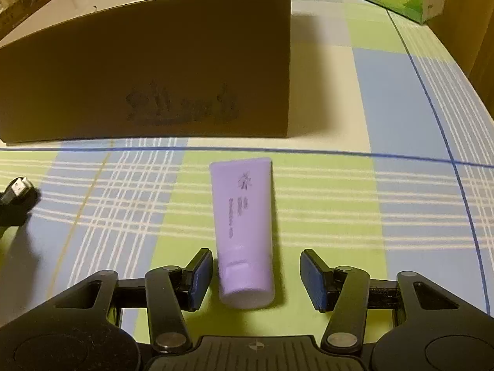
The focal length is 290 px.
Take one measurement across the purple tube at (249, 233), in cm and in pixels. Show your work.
Actual span ≈ 2.8 cm
Edge pixels: (215, 236), (271, 232)
Span in the image = sqrt((271 - 215)^2 + (236 - 232)^2) = 56 px
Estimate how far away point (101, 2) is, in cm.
33.6
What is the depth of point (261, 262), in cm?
13.1
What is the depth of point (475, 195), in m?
0.18
